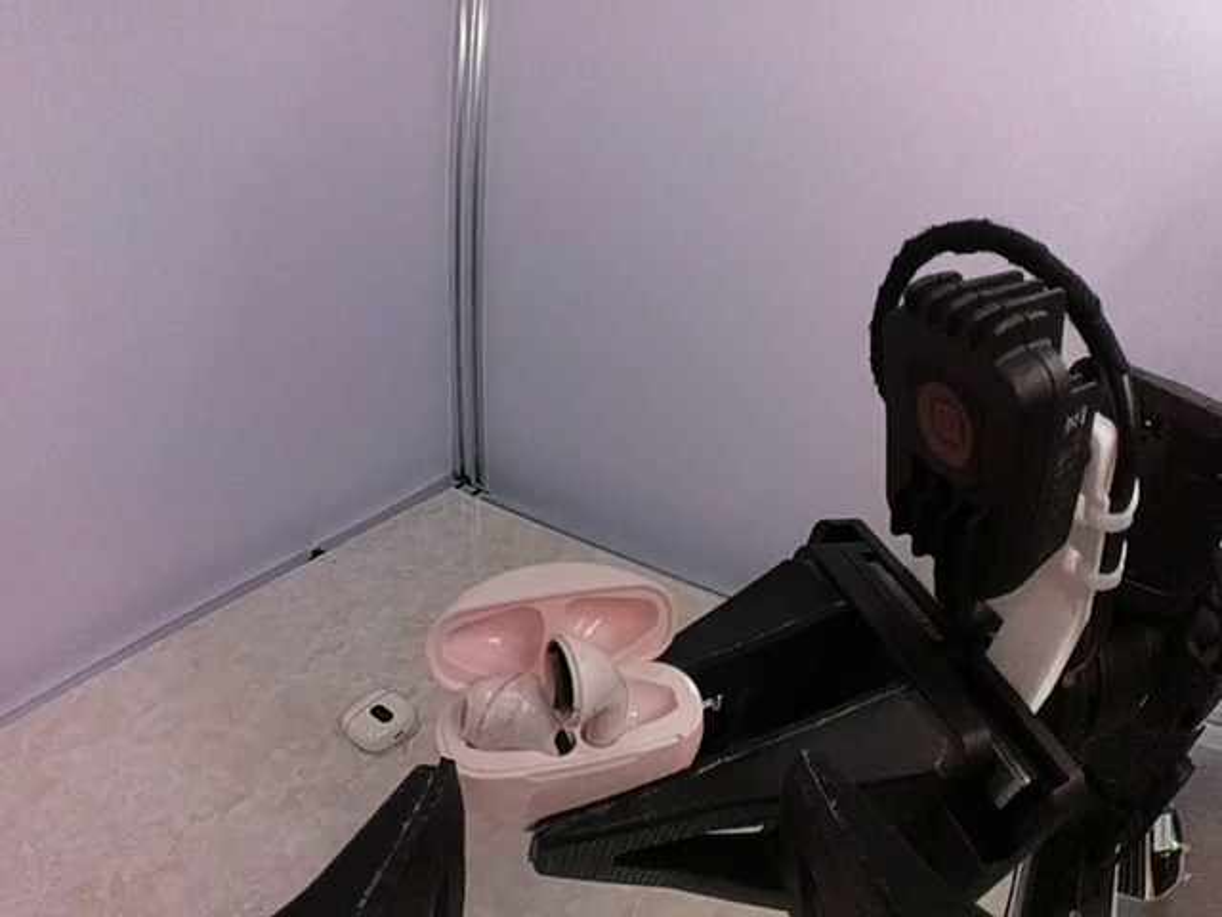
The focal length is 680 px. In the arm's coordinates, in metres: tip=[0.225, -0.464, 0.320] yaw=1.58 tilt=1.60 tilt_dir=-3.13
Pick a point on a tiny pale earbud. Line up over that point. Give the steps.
Tiny pale earbud: pixel (587, 682)
Spot straight below the gripper: (614, 859)
Gap right in the picture ≈ -0.006 m
Gap up in the picture ≈ 0.015 m
Picture right, in the arm's axes = (cos(yaw), sin(yaw)) = (cos(1.58), sin(1.58)) = (-0.009, 1.000)
Picture up, in the arm's axes = (-sin(yaw), cos(yaw)) = (-1.000, -0.009)
Move = gap right × picture right + gap up × picture up = -0.006 × (-0.009, 1.000) + 0.015 × (-1.000, -0.009) = (-0.015, -0.006) m
Goal = tip + move = (0.225, -0.464) + (-0.015, -0.006) = (0.210, -0.470) m
Distance to move = √((-0.015)² + (-0.006)²) = 0.016 m
Already lined up (within 0.02 m)? 0.016 < 0.02, so yes
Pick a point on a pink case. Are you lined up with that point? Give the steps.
Pink case: pixel (493, 631)
Spot straight below the gripper: (614, 859)
Gap right in the picture ≈ -0.023 m
Gap up in the picture ≈ 0.032 m
Picture right, in the arm's axes = (cos(yaw), sin(yaw)) = (cos(1.58), sin(1.58)) = (-0.009, 1.000)
Picture up, in the arm's axes = (-sin(yaw), cos(yaw)) = (-1.000, -0.009)
Move = gap right × picture right + gap up × picture up = -0.023 × (-0.009, 1.000) + 0.032 × (-1.000, -0.009) = (-0.032, -0.023) m
Goal = tip + move = (0.225, -0.464) + (-0.032, -0.023) = (0.193, -0.487) m
Distance to move = √((-0.032)² + (-0.023)²) = 0.039 m
Lined up (within 0.02 m)? 0.039 ≥ 0.02, so no
